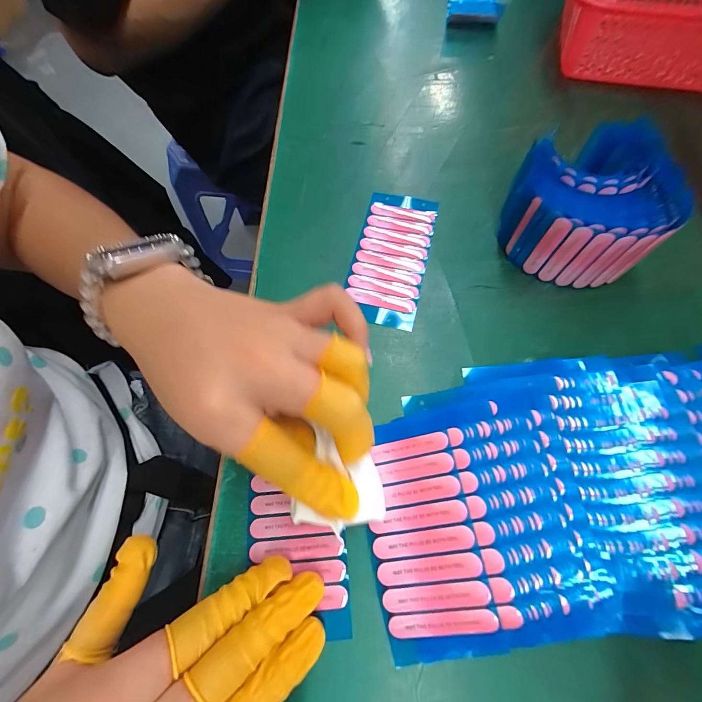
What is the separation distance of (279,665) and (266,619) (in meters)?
0.020

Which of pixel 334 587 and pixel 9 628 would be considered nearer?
pixel 334 587

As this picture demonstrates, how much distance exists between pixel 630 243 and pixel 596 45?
0.794 feet

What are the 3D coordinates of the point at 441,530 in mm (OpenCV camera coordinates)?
(45, 90, 169)

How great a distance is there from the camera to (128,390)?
34.6cm

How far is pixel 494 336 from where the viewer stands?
23.0 cm

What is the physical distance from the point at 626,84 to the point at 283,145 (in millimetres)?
333

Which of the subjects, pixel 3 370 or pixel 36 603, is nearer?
pixel 3 370

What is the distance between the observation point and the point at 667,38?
277mm

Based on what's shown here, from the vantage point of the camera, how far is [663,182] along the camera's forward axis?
20.0cm

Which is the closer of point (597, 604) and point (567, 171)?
point (597, 604)

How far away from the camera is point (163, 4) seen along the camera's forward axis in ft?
1.342

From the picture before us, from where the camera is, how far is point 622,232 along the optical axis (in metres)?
0.192

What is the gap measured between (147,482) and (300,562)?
187 millimetres

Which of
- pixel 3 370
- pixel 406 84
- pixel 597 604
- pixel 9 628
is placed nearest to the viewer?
pixel 597 604

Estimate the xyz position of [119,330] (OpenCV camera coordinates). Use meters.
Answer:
(-0.119, -0.010, 0.173)

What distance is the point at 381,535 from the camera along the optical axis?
0.178 m

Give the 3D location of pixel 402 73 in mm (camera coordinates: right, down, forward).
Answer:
(52, -281, 342)

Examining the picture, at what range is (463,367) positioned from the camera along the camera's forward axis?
22.3 cm

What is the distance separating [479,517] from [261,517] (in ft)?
0.384

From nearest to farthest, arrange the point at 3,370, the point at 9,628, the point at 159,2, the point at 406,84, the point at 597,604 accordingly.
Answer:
the point at 597,604 < the point at 3,370 < the point at 9,628 < the point at 406,84 < the point at 159,2

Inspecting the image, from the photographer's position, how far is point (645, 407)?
0.189 m

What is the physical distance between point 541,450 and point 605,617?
0.077m
